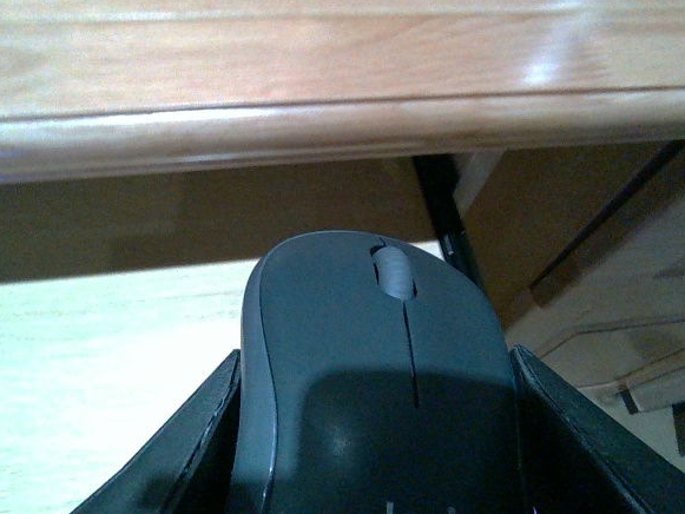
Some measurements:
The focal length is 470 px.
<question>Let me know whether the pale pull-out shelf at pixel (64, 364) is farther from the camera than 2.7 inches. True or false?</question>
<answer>true</answer>
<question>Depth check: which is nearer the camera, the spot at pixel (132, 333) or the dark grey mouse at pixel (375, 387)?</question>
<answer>the dark grey mouse at pixel (375, 387)</answer>
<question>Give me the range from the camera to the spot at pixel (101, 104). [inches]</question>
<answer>about 5.0 inches</answer>
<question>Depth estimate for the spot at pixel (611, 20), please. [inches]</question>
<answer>about 6.9 inches</answer>
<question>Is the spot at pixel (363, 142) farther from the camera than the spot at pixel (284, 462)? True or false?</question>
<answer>true</answer>
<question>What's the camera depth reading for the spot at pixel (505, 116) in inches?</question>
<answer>about 5.7 inches</answer>
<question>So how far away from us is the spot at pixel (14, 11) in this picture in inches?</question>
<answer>about 5.8 inches</answer>
